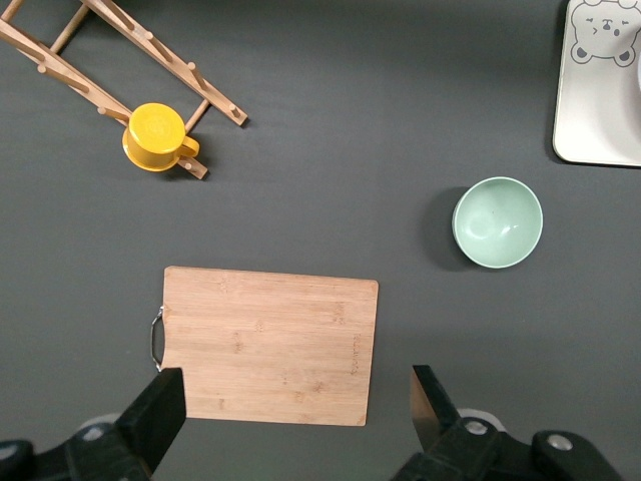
- need distance pixel (71,400) to the cutting board at pixel (267,344)
Answer in centimeters. Just the number.
= 32.9
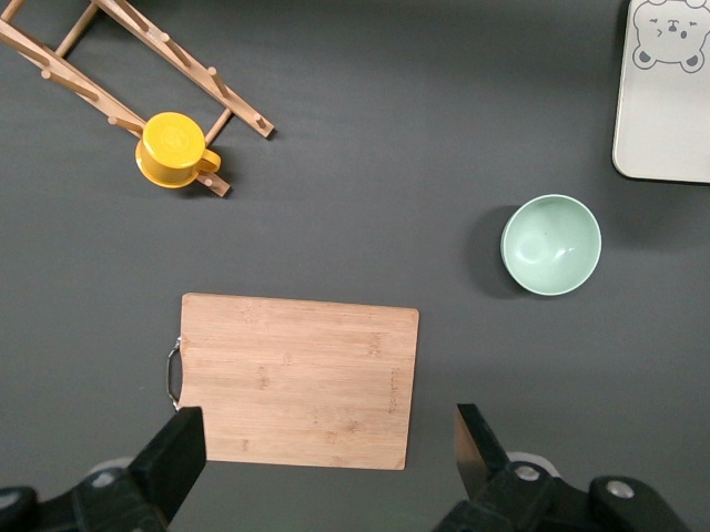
- need distance pixel (497,489) to the board at pixel (298,379)
Answer in centimeters. Just the number.
= 53.6
